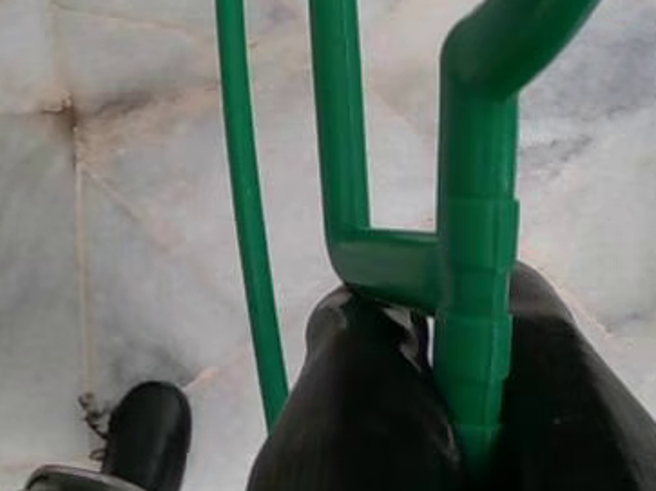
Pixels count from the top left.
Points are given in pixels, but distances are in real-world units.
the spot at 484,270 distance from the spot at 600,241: 0.68 meters
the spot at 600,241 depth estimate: 0.70 meters
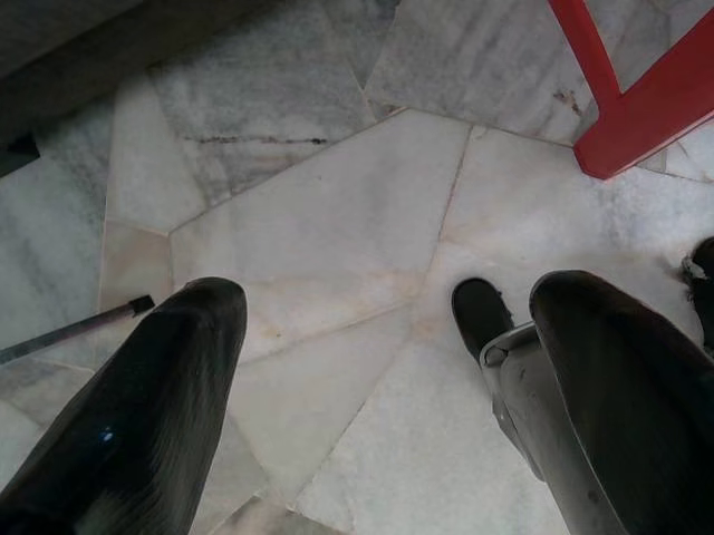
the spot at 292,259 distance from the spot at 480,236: 0.27 meters
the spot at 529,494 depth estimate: 0.63 meters
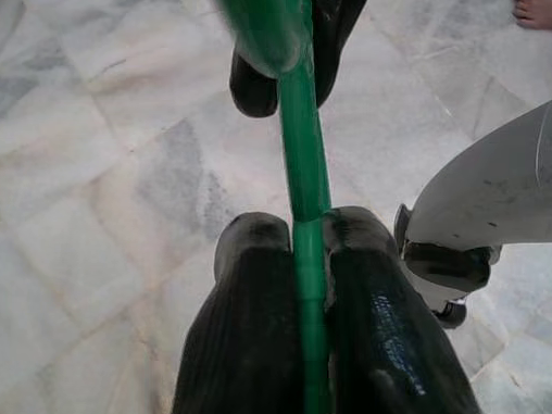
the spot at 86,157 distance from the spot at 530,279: 0.87 meters
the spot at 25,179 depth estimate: 0.90 meters
